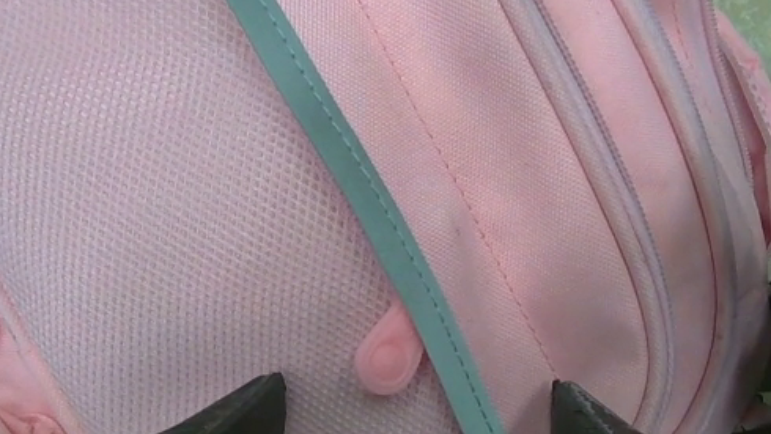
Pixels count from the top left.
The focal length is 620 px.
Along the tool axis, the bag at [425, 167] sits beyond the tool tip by 3.7 cm.
